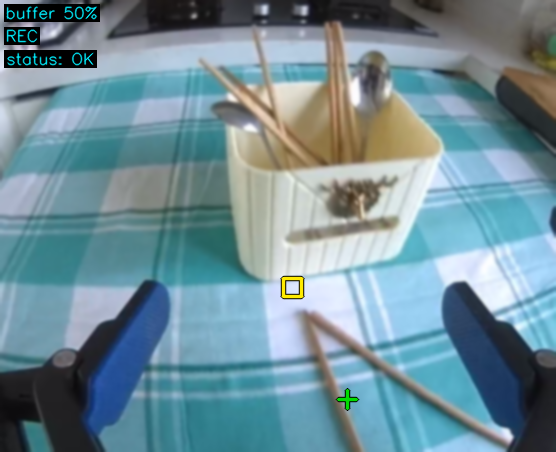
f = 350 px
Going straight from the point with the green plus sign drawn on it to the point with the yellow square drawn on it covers 11.0 cm.
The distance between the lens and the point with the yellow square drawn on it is 30.7 cm.
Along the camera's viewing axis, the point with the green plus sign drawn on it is 23.9 cm out.
